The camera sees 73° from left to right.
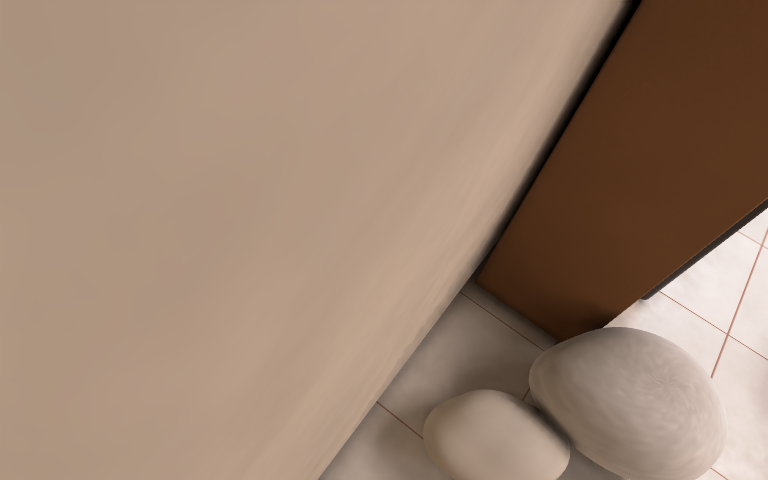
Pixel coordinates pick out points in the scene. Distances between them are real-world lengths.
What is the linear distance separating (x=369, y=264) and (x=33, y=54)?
12.39 inches

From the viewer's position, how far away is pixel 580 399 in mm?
1136

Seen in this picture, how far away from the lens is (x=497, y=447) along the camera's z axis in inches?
44.64

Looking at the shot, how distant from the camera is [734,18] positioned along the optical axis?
0.697 meters

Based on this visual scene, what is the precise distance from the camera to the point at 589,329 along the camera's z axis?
4.406 feet

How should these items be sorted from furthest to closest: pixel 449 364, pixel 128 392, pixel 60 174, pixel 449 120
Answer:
pixel 449 364, pixel 449 120, pixel 128 392, pixel 60 174

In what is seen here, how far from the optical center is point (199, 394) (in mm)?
260

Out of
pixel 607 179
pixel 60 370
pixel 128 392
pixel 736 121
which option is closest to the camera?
pixel 60 370

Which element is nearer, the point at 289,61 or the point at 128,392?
the point at 289,61

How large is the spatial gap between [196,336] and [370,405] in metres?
1.081

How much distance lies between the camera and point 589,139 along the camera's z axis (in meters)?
0.961

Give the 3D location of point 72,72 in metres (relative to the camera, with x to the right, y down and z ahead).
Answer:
(-0.061, -0.033, 0.102)

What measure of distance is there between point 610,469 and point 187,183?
1.270 m

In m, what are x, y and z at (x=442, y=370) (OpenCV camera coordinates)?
(0.155, 0.345, 1.386)

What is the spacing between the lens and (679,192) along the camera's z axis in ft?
3.023

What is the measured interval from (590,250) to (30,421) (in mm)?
1141

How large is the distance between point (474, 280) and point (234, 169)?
141.1cm

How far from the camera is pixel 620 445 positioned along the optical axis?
3.596 feet

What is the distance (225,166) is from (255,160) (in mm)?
15

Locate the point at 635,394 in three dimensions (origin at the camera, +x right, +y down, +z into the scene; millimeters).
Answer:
(536, 329, 1116)

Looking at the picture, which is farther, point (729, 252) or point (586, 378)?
point (729, 252)

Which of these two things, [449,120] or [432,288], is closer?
[449,120]

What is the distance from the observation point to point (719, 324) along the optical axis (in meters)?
1.557
